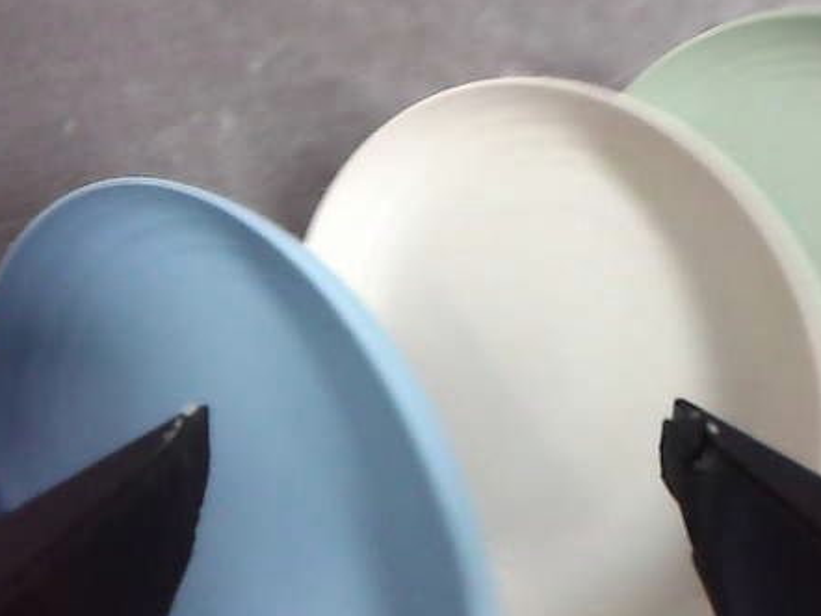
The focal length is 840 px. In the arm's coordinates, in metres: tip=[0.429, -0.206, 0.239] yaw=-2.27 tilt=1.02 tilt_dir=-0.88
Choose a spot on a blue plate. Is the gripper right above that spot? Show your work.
Blue plate: pixel (147, 297)
Where the gripper would land: (321, 610)
Error right in the picture: about -0.058 m
Error up in the picture: about 0.080 m
Picture right, in the arm's axes = (cos(yaw), sin(yaw)) = (cos(-2.27), sin(-2.27)) = (-0.644, -0.765)
Picture up, in the arm's axes = (-sin(yaw), cos(yaw)) = (0.765, -0.644)
Move = error right * picture right + error up * picture up = -0.058 * (-0.644, -0.765) + 0.080 * (0.765, -0.644) = (0.099, -0.007) m
Goal = tip + move = (0.429, -0.206) + (0.099, -0.007) = (0.528, -0.213) m
Length of the move = sqrt(0.099^2 + (-0.007)^2) = 0.099 m
Lined up (within 0.02 m)? 0.099 >= 0.02, so no
